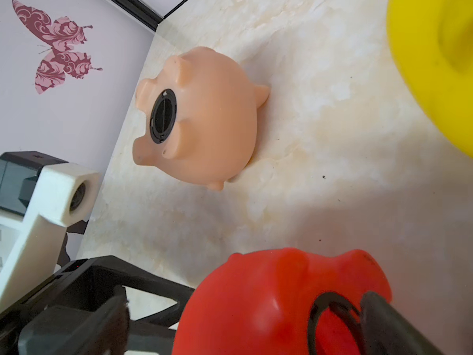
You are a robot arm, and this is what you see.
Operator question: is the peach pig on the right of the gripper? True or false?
False.
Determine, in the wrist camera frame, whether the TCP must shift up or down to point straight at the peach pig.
Up.
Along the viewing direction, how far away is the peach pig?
8.1 inches.
